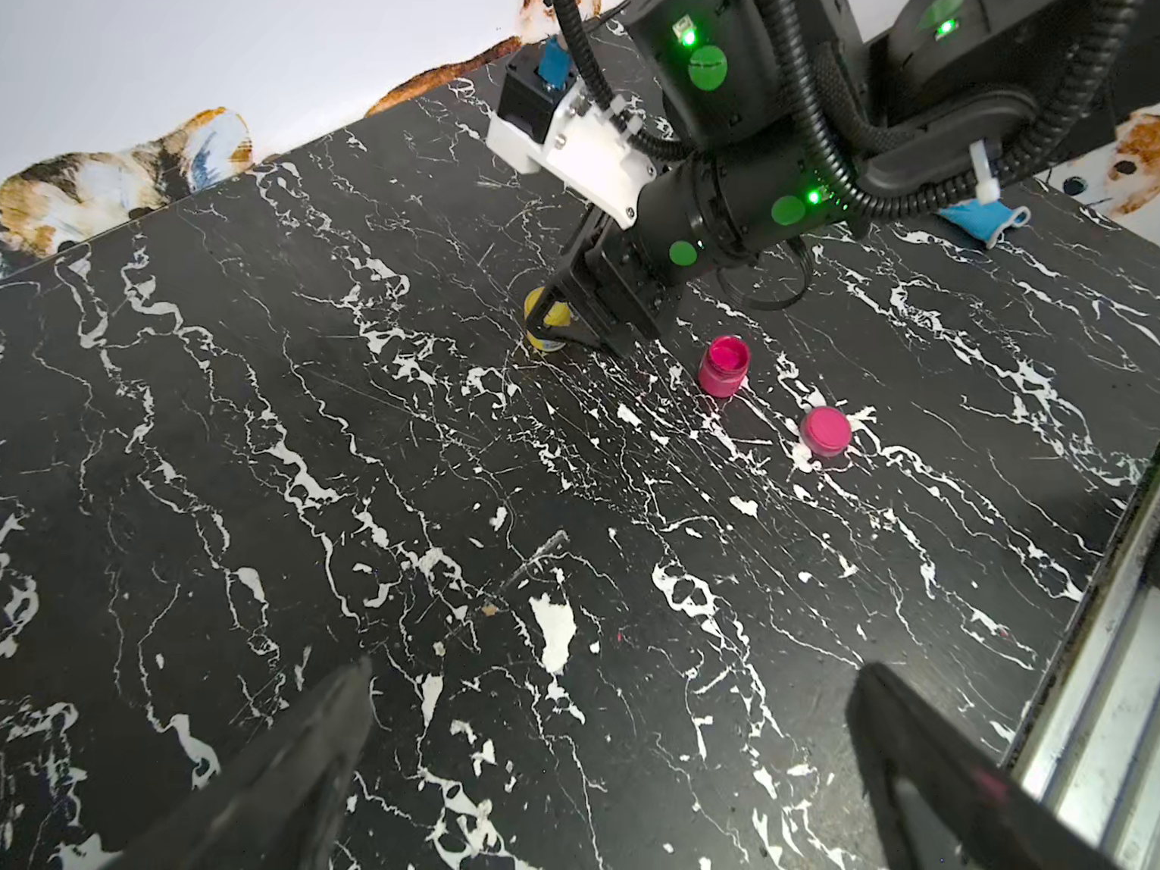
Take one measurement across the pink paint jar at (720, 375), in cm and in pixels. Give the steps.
True size ≈ 4.5 cm
Opposite edges: (710, 396), (740, 338)
Apparent size = √((740 - 710)² + (396 - 338)²) = 65 px
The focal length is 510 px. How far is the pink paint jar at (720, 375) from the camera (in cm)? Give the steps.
Depth = focal length · true size / apparent size = 510 · 4.5 / 65 = 35.3 cm
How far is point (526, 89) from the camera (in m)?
0.244
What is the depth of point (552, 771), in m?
0.270
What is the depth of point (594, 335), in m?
0.325
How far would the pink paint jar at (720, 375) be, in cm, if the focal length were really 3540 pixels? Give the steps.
Depth = focal length · true size / apparent size = 3540 · 4.5 / 65 = 245.1 cm
